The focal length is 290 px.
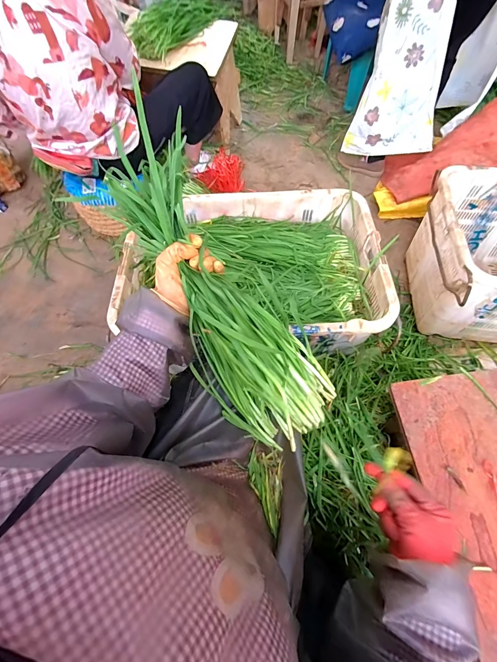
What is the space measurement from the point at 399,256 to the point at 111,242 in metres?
1.228

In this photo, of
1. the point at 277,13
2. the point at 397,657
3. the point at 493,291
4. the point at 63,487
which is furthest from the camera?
the point at 277,13

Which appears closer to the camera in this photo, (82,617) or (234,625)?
(82,617)

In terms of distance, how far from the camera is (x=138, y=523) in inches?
9.28

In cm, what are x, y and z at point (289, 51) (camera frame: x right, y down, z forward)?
(25.2, -171.1, 177.3)

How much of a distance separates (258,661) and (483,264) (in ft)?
4.989

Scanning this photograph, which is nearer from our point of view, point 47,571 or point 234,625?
point 47,571

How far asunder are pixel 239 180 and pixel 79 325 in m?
0.943

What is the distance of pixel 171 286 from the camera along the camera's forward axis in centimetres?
42.0

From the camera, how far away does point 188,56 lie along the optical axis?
1.116 metres

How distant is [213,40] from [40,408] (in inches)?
59.22

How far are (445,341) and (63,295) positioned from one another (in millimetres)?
1459

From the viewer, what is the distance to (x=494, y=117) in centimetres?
124.3

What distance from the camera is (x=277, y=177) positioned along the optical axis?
1429mm

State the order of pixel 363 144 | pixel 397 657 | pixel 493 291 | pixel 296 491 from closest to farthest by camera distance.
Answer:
pixel 397 657 < pixel 296 491 < pixel 493 291 < pixel 363 144

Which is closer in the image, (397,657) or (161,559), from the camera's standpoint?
(161,559)

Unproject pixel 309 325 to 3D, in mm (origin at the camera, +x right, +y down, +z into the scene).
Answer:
(138, -14, 656)

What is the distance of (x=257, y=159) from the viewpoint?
1488mm

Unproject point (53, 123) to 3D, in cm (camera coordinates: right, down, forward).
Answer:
(-55.4, -59.3, 83.3)

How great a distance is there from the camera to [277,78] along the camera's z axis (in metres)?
1.767

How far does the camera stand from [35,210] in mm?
1359

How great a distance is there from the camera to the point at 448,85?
1.310 meters

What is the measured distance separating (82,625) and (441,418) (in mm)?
608
